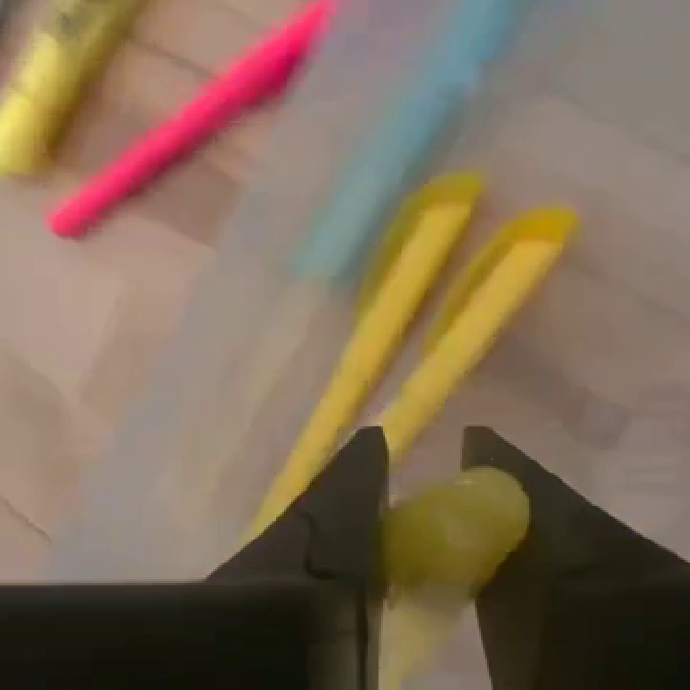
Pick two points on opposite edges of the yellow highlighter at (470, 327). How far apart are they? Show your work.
Real size ≈ 1.8 cm
Opposite edges: (443, 307), (492, 344)
Apparent size = sqrt((492 - 443)^2 + (344 - 307)^2) = 61 px
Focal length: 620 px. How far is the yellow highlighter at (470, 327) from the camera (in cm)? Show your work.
Depth = focal length * real size / apparent size = 620 * 1.8 / 61 = 18.3 cm
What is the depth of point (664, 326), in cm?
16.7
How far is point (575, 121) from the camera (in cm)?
17.3
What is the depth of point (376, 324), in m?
0.184
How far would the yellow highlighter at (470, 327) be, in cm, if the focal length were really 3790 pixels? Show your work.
Depth = focal length * real size / apparent size = 3790 * 1.8 / 61 = 111.8 cm
